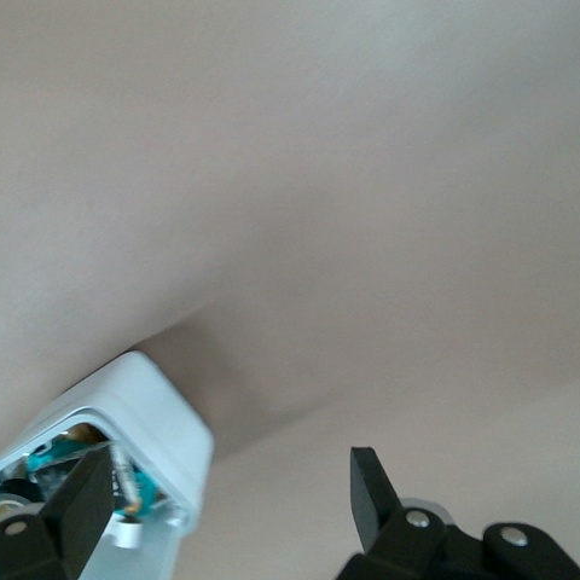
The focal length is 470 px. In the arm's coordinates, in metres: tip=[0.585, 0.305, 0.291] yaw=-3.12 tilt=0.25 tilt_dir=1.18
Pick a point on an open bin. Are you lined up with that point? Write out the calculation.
Open bin: pixel (158, 422)
Spot straight below the gripper: (279, 251)
Error right in the image ≈ -0.103 m
Error up in the image ≈ -0.139 m
Image right, in the arm's axes = (cos(yaw), sin(yaw)) = (cos(-3.12), sin(-3.12)) = (-1.000, -0.022)
Image up, in the arm's axes = (-sin(yaw), cos(yaw)) = (0.022, -1.000)
Move = error right × image right + error up × image up = -0.103 × (-1.000, -0.022) + (-0.139) × (0.022, -1.000) = (0.100, 0.141) m
Target = tip + move = (0.585, 0.305) + (0.100, 0.141) = (0.685, 0.446) m
Length of the move = √(0.100² + 0.141²) = 0.173 m
Lined up (within 0.02 m)? 0.173 ≥ 0.02, so no
